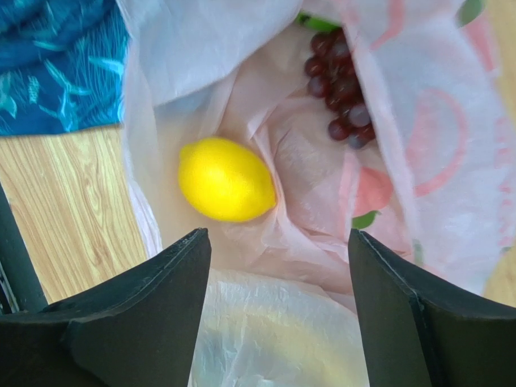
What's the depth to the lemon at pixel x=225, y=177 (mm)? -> The lemon at pixel x=225, y=177 sits about 287 mm away.
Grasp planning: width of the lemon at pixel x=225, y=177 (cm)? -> Roughly 7.7 cm.
